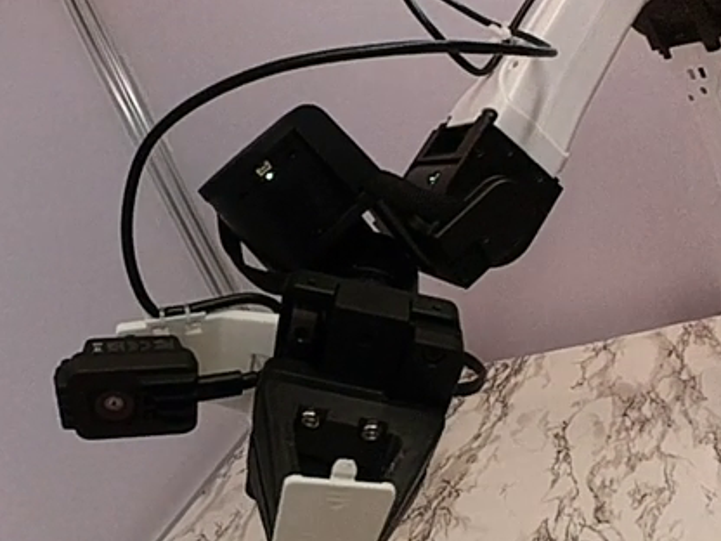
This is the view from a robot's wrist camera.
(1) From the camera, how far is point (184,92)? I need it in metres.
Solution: That's 0.848 metres.
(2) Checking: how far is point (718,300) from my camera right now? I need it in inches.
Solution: Somewhere near 26.1 inches.
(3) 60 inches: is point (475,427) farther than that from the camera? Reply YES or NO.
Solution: NO
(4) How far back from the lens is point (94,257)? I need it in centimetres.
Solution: 76.3 centimetres.
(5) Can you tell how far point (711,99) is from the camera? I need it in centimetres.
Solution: It's about 36.5 centimetres away.
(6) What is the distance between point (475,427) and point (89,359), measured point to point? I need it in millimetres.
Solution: About 535 millimetres.
